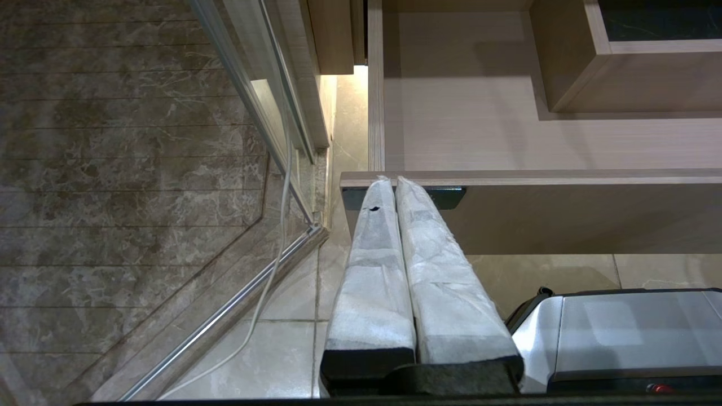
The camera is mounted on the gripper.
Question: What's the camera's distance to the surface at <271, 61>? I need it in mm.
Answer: 405 millimeters.

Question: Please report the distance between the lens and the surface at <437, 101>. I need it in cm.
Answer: 50.8 centimeters.

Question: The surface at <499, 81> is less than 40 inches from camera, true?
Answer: Yes.

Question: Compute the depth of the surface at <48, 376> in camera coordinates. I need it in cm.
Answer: 58.9 centimeters.

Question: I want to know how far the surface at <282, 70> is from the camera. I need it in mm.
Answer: 460 millimeters.

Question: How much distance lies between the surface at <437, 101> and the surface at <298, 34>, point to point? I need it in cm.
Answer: 20.5 centimeters.

